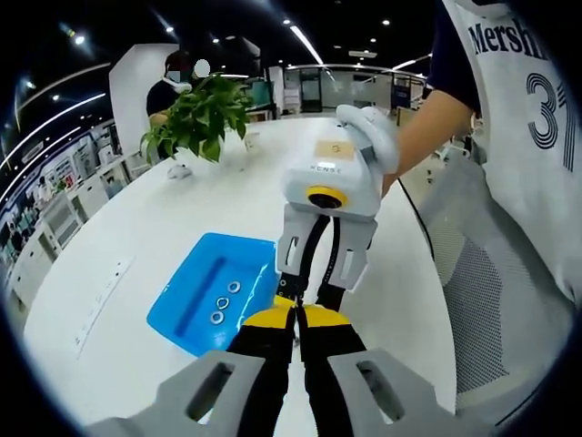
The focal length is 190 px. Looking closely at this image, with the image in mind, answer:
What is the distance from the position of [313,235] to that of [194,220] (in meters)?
0.336

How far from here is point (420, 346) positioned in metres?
0.157

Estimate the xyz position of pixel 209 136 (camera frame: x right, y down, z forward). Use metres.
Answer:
(-0.253, -0.248, 0.493)

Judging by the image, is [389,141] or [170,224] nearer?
[389,141]

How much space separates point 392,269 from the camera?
0.261 metres

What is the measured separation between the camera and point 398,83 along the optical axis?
425.6 centimetres

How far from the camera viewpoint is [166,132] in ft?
1.460

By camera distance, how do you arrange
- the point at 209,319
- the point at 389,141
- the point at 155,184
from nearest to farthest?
the point at 389,141, the point at 209,319, the point at 155,184

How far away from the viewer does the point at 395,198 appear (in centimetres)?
41.5

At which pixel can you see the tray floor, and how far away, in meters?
(222, 302), 0.235 meters

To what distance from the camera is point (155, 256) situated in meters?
0.312

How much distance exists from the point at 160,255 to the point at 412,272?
0.457 meters

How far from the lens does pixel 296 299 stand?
157 millimetres

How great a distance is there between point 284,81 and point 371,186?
6.766 m

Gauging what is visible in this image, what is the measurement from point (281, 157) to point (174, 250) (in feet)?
1.664

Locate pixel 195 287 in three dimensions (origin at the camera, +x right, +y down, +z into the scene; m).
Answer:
(-0.147, 0.100, 0.244)

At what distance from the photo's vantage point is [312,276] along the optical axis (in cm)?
26.7

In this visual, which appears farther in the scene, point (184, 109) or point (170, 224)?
point (184, 109)
